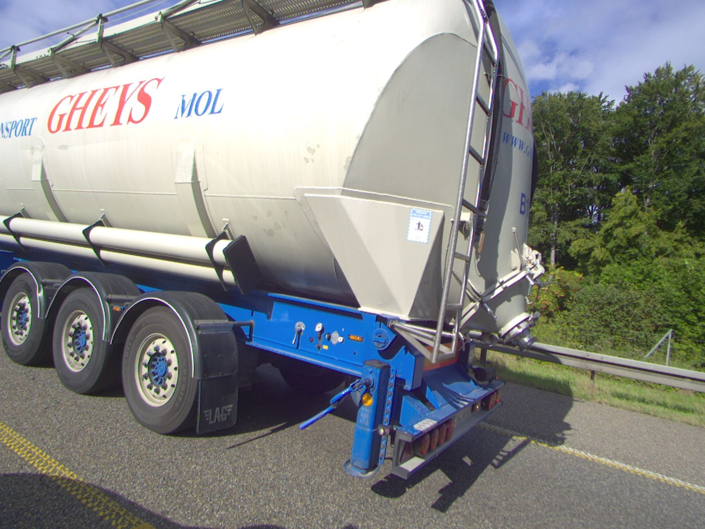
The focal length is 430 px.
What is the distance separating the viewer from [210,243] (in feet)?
11.6

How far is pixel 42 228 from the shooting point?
5.04 meters

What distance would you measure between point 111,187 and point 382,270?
120 inches

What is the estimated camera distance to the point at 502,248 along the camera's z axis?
292cm

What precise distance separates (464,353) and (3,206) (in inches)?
248

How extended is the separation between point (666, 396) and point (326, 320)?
8.91m

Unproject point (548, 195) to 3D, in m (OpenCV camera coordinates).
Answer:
(1.43, -0.49, 3.19)

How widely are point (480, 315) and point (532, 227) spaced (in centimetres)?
82

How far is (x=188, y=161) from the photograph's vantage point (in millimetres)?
3593

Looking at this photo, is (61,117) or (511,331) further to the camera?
(61,117)

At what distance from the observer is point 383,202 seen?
2793 mm

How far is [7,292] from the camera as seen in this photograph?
528 cm

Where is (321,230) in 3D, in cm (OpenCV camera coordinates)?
(-22, -23, 311)

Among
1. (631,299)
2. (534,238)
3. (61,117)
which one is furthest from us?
(631,299)

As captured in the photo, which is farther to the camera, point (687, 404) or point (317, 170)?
point (687, 404)

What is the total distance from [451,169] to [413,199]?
291 millimetres

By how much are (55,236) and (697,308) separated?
18422 millimetres

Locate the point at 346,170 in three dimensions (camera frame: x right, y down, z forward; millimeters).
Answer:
(-35, -583, 2821)

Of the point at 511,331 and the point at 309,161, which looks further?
the point at 511,331

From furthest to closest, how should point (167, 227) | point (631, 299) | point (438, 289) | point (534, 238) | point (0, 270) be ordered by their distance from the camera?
point (631, 299) → point (0, 270) → point (167, 227) → point (534, 238) → point (438, 289)

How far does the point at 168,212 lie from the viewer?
13.2 feet

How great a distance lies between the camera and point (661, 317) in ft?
49.5

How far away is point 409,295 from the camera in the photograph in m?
2.85
